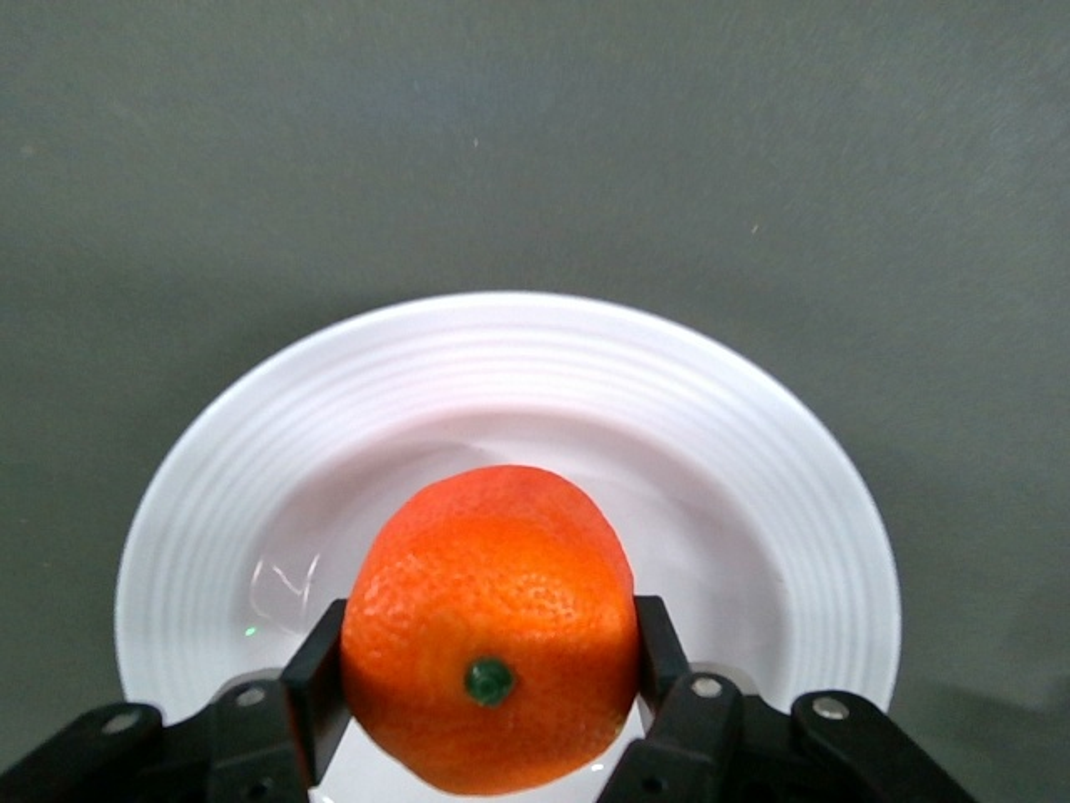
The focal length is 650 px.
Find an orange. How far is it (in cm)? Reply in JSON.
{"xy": [492, 631], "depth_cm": 12.1}
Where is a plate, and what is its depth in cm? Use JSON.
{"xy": [741, 511], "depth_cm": 18.2}
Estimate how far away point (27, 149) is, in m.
0.17
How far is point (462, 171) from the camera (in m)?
0.18
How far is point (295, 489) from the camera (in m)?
0.18
